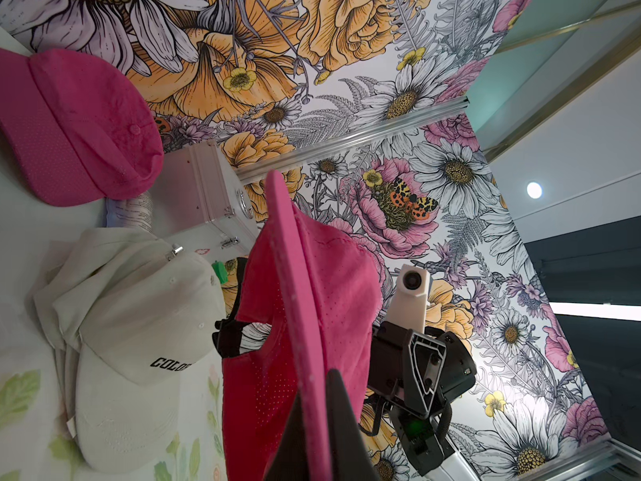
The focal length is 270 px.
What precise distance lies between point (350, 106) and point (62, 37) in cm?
58.8

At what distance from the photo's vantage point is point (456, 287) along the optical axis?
0.830m

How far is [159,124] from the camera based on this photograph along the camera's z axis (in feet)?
1.866

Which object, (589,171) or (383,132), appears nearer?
(383,132)

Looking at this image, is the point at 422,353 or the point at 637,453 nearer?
the point at 422,353

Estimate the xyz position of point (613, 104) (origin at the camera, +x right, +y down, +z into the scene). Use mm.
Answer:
(1522, -662, 1359)

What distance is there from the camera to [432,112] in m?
0.901

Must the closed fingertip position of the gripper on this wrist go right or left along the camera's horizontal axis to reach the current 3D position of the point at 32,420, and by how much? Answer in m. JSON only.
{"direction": "left", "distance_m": 0.246}

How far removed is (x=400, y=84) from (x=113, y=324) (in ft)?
2.598

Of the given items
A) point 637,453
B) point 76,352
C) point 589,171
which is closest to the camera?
point 76,352

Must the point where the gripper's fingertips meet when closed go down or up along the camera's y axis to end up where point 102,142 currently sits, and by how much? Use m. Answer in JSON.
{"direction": "up", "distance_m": 0.173}

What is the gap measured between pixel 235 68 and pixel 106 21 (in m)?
0.194

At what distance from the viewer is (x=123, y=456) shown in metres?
0.295

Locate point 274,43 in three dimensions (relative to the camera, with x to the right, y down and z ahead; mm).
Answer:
(-84, -336, 481)

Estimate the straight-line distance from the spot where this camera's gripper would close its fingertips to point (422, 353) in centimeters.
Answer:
21.3

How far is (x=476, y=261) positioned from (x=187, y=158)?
33.14 inches

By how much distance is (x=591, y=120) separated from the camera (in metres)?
1.474

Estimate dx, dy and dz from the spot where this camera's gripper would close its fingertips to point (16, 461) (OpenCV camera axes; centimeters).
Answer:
(-23.8, 11.4, 12.2)

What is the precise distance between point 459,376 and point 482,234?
64.5cm

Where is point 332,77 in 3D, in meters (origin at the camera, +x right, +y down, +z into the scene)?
(0.028, -0.354, 0.616)

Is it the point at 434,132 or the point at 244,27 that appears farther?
the point at 434,132

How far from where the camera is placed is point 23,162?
0.911 ft

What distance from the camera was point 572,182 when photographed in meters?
1.702

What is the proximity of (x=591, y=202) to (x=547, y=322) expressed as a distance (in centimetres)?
138.1

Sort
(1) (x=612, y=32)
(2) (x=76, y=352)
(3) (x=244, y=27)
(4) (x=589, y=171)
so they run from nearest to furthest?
(2) (x=76, y=352)
(3) (x=244, y=27)
(1) (x=612, y=32)
(4) (x=589, y=171)

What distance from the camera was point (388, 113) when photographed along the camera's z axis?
0.845 metres

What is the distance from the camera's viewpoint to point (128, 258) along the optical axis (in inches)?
12.91
